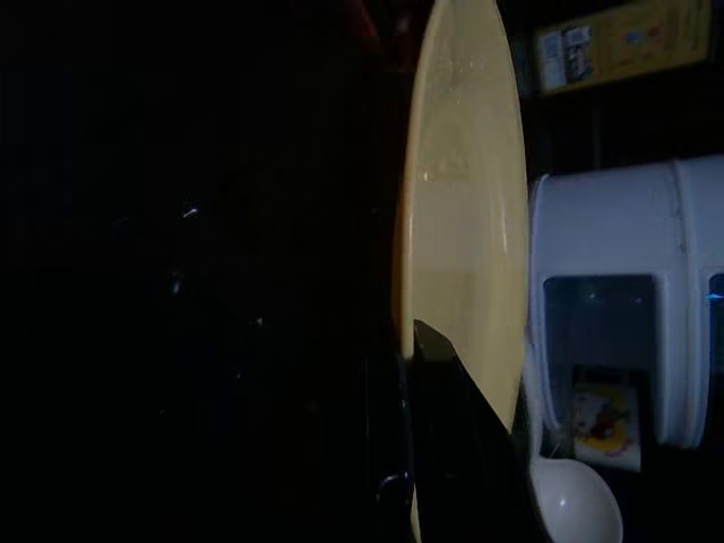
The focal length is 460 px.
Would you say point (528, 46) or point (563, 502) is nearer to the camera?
point (563, 502)

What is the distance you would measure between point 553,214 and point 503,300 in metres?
0.166

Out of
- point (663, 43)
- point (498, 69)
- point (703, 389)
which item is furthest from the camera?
point (663, 43)

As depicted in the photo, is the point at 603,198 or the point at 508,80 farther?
the point at 603,198

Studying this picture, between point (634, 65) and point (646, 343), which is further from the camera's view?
point (634, 65)

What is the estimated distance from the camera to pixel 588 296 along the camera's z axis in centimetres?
35.5

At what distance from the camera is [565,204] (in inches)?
14.89

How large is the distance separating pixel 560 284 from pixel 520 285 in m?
0.125

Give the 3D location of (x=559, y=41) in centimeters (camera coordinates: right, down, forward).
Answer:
(19.6, -22.0, 45.3)

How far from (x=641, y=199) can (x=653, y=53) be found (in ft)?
0.585

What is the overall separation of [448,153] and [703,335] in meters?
0.250

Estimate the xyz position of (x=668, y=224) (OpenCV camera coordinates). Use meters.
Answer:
(0.223, -0.028, 0.331)

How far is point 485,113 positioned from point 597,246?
0.662 feet

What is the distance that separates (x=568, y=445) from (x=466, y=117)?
40.9 cm

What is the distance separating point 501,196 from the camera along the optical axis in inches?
9.07

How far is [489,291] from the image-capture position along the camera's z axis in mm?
234

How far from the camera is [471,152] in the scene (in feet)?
0.661

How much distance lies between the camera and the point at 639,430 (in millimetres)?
459

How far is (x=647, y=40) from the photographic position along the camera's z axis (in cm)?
42.6

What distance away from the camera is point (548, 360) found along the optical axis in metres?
0.385

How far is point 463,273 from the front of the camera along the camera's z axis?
0.677 feet

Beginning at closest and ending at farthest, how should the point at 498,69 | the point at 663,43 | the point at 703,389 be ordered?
the point at 498,69, the point at 703,389, the point at 663,43

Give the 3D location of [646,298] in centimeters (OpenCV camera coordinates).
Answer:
(20.7, 2.6, 33.1)
